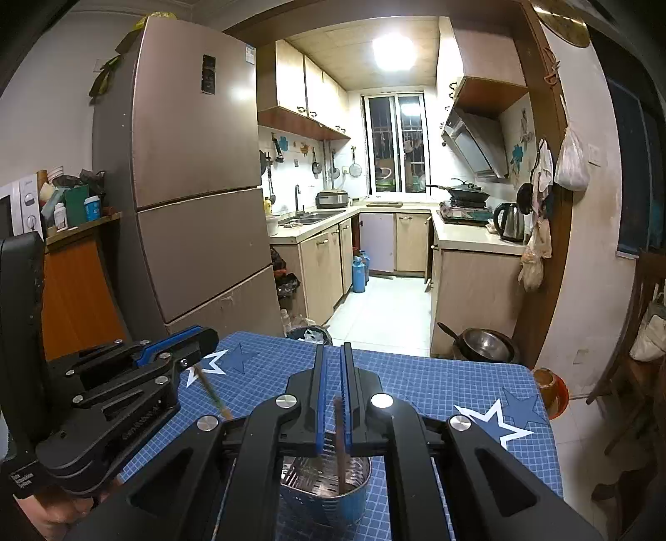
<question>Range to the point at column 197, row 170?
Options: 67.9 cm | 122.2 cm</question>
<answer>67.9 cm</answer>
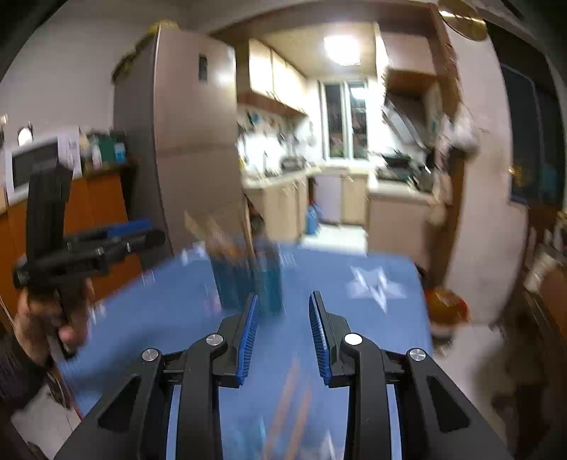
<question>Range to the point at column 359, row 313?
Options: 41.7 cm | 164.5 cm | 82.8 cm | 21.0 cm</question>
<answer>41.7 cm</answer>
